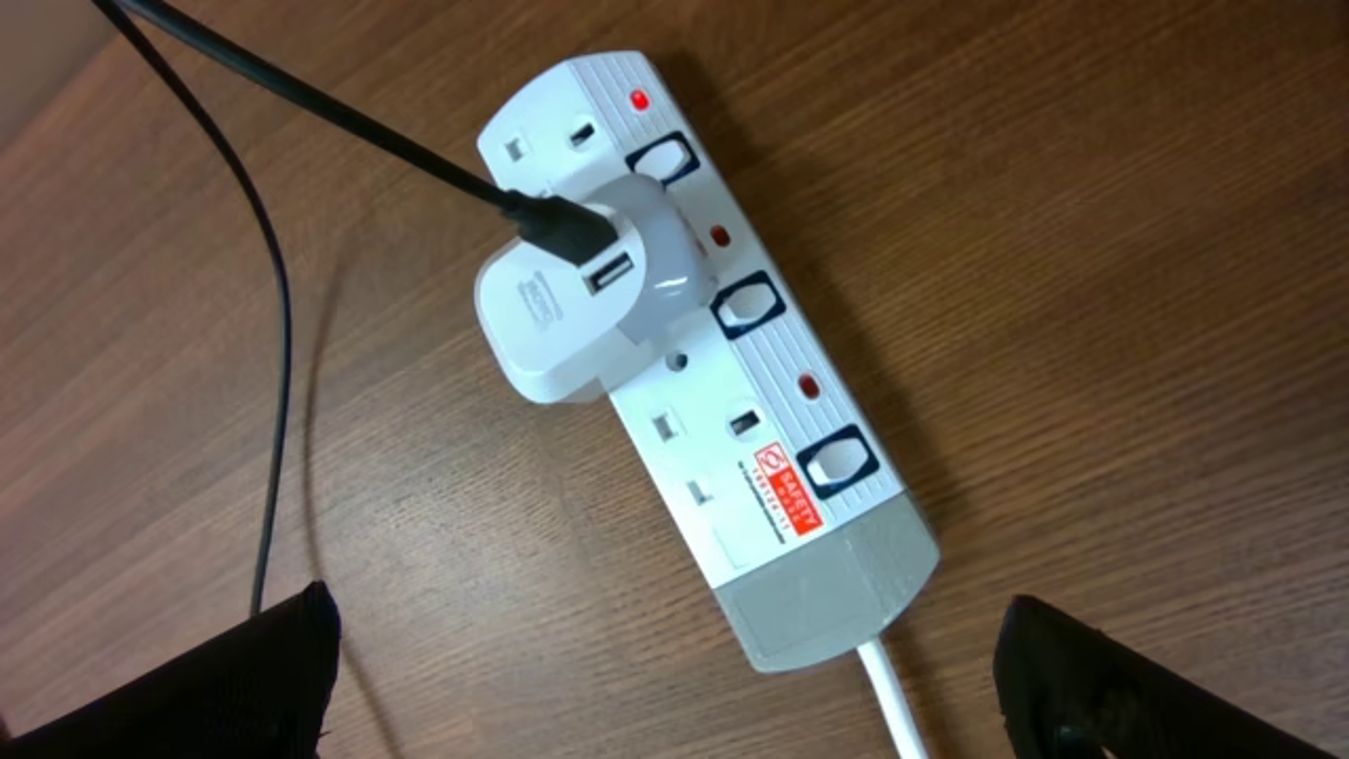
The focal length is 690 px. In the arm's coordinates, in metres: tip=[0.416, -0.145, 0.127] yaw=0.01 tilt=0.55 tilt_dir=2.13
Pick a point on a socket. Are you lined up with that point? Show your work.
Socket: pixel (717, 361)
Where the gripper would land: (786, 507)
Error right in the image: about -0.021 m
Error up in the image: about 0.044 m
Image right, in the arm's axes = (cos(yaw), sin(yaw)) = (cos(0.01), sin(0.01)) = (1.000, 0.010)
Image up, in the arm's axes = (-sin(yaw), cos(yaw)) = (-0.010, 1.000)
Move = error right * image right + error up * image up = -0.021 * (1.000, 0.010) + 0.044 * (-0.010, 1.000) = (-0.021, 0.044) m
New position = tip + move = (0.416, -0.145) + (-0.021, 0.044) = (0.395, -0.101) m
Distance to move = sqrt((-0.021)^2 + 0.044^2) = 0.049 m
Lined up (within 0.02 m)? 0.049 >= 0.02, so no
